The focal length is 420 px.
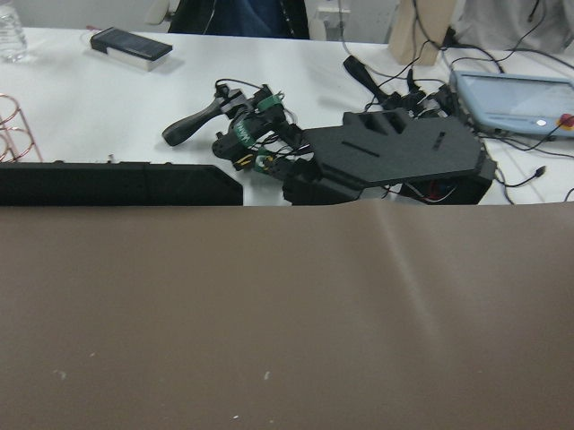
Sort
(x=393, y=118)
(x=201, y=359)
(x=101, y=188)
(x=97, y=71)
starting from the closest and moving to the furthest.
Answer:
(x=201, y=359) → (x=101, y=188) → (x=393, y=118) → (x=97, y=71)

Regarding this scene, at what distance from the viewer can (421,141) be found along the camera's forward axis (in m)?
0.58

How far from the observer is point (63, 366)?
341 millimetres

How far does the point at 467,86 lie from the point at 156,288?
798 mm

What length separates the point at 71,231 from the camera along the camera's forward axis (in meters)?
0.44

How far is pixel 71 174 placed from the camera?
1.440 feet

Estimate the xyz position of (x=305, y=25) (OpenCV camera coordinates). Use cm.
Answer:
(5.9, -63.0, 136.8)

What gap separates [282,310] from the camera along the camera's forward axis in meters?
0.40

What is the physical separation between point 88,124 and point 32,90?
164mm

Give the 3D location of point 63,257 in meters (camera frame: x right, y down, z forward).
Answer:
(-0.222, 0.040, 0.413)

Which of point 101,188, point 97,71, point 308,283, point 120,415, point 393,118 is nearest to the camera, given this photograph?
point 120,415

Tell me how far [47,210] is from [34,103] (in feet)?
1.35

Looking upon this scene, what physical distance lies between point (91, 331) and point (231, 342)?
0.12 meters

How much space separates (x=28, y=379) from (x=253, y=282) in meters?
0.20

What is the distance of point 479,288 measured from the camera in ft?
1.43

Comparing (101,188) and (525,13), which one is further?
(525,13)

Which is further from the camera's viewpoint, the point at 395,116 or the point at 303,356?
the point at 395,116

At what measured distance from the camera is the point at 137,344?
1.181 ft

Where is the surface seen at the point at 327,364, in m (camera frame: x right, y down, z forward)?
(0.035, 0.128, 0.365)

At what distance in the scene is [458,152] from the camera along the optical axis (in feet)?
1.86

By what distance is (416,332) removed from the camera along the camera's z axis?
39.4cm

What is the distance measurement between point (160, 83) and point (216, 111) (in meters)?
0.24

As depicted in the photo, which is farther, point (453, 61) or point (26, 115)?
point (453, 61)
